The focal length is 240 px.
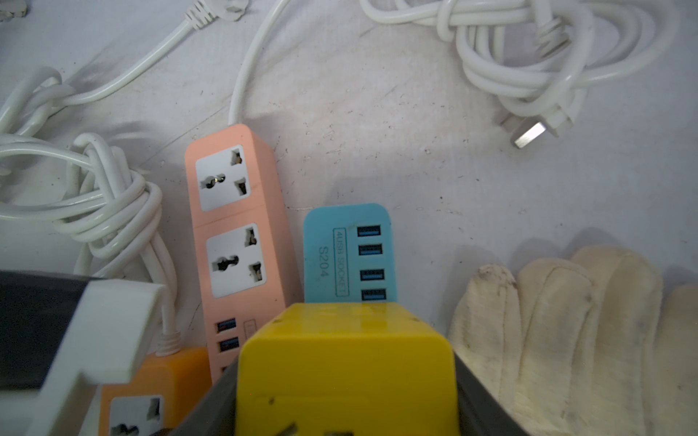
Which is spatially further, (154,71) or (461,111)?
(154,71)

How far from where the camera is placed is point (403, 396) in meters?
0.063

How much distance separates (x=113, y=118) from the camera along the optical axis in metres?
0.218

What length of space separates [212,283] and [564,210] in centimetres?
21.4

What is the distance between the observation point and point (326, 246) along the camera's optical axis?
0.136 meters

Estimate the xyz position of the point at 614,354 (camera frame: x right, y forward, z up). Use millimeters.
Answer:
(135, 121, -66)

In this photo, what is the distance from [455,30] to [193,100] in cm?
20.9

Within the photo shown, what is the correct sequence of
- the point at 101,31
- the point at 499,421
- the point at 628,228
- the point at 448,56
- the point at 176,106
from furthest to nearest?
1. the point at 101,31
2. the point at 176,106
3. the point at 448,56
4. the point at 628,228
5. the point at 499,421

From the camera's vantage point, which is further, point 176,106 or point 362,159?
point 176,106

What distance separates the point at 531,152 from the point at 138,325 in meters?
0.218

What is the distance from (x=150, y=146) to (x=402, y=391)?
9.77 inches

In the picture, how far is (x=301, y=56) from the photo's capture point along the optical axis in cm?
19.7

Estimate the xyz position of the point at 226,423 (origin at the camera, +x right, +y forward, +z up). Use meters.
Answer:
(-0.032, 0.066, -0.053)

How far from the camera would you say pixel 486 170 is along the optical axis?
0.520 feet

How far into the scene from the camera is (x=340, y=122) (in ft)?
0.593

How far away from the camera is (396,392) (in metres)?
0.063

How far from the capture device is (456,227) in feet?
0.508
